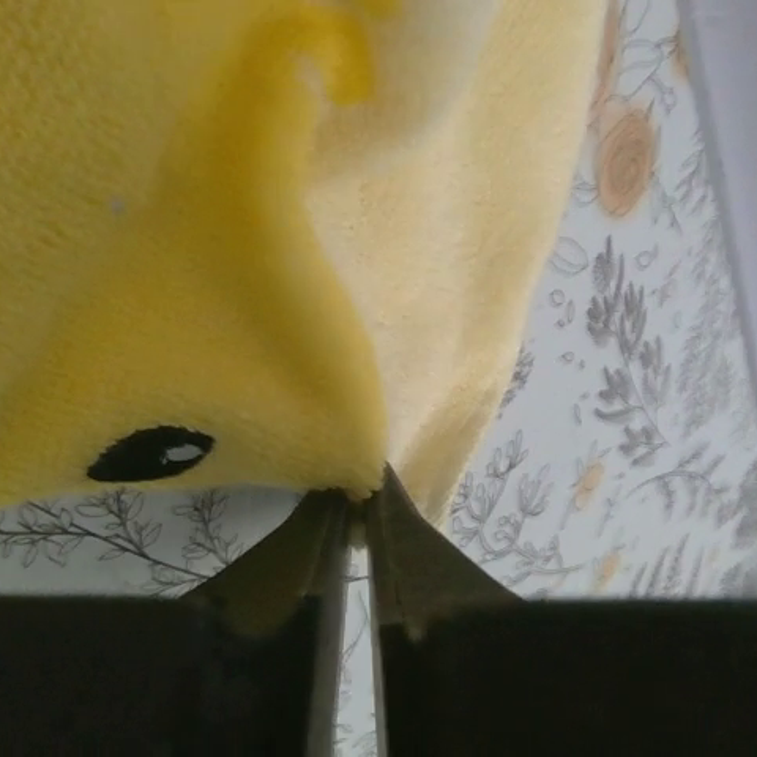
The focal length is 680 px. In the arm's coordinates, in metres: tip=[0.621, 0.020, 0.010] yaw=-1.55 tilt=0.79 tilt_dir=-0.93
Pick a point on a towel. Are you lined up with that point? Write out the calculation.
Towel: at (125, 240)
Where the gripper would land if lowered straight down: (339, 463)
Error right in the picture ≈ -0.041 m
Error up in the picture ≈ 0.056 m
Picture right, in the arm's axes = (cos(yaw), sin(yaw)) = (cos(-1.55), sin(-1.55)) = (0.021, -1.000)
Picture up, in the arm's axes = (-sin(yaw), cos(yaw)) = (1.000, 0.021)
Move = error right × picture right + error up × picture up = -0.041 × (0.021, -1.000) + 0.056 × (1.000, 0.021) = (0.055, 0.042) m
New position = tip + move = (0.621, 0.020) + (0.055, 0.042) = (0.676, 0.062) m
Length of the move = √(0.055² + 0.042²) = 0.069 m
Lined up (within 0.02 m)? 0.069 ≥ 0.02, so no
